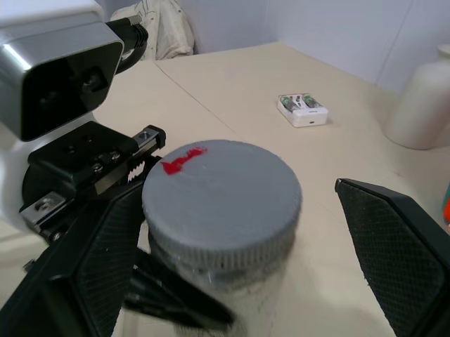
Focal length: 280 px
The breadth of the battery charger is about eight centimetres.
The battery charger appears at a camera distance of forty-six centimetres.
